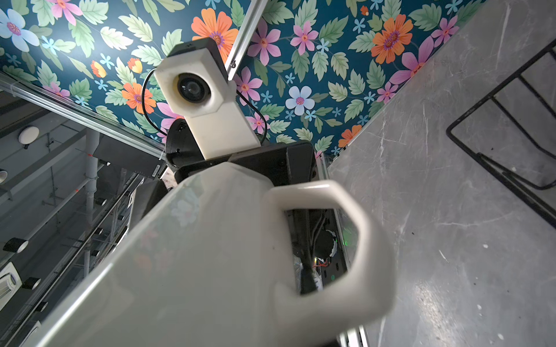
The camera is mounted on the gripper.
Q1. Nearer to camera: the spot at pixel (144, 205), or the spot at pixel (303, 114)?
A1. the spot at pixel (144, 205)

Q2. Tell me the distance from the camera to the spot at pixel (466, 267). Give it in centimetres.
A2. approx. 26.2 cm

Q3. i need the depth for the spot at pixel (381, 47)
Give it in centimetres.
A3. approx. 51.1 cm

